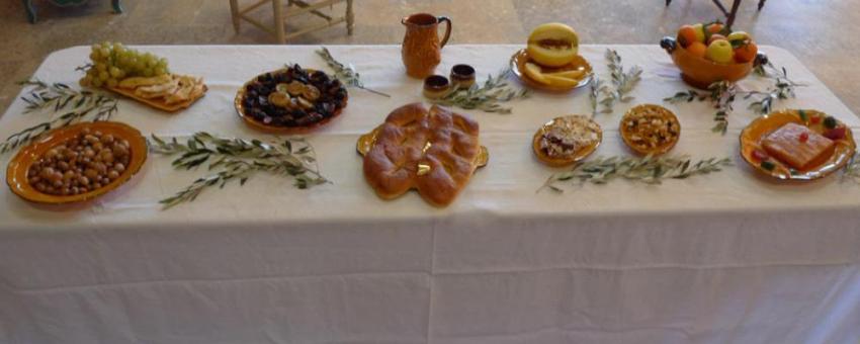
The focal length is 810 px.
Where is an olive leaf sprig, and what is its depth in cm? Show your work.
Location: (635, 170)
Edges: (546, 180), (731, 162)
Size in the image = √((731 - 546)² + (180 - 162)²) = 186 px
Physical size ≈ 44.0 cm
Distance = focal length · physical size / size in the image = 810 · 44.0 / 186 = 191.6 cm
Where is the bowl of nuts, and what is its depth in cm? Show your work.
Location: (77, 163)
Edges: (6, 182), (146, 144)
Size in the image = √((146 - 6)² + (182 - 144)²) = 145 px
Physical size ≈ 32.6 cm
Distance = focal length · physical size / size in the image = 810 · 32.6 / 145 = 182.1 cm
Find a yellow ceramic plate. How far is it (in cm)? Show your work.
Location: (61, 138)
Edges: (6, 179), (146, 142)
Size in the image = √((146 - 6)² + (179 - 142)²) = 145 px
Physical size ≈ 33.0 cm
Distance = focal length · physical size / size in the image = 810 · 33.0 / 145 = 184.3 cm
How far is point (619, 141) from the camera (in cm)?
204.6
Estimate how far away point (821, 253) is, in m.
1.97
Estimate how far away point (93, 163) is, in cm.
181.0
